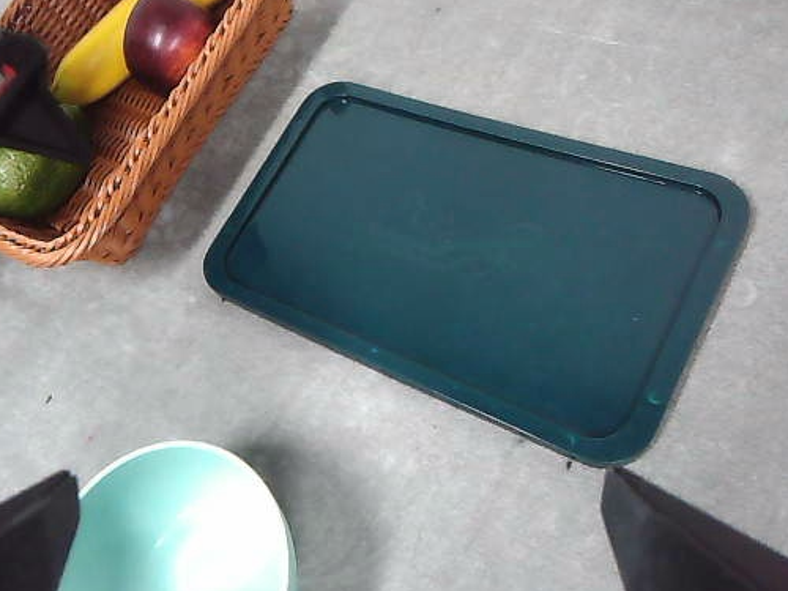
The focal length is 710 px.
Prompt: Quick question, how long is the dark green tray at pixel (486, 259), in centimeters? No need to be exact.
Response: Roughly 27 centimeters

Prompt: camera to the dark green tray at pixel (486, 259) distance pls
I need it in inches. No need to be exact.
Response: Roughly 15 inches

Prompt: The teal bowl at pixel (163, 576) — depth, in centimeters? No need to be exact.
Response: Roughly 37 centimeters

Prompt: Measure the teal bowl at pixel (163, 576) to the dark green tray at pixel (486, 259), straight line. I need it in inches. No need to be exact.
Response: Roughly 9 inches

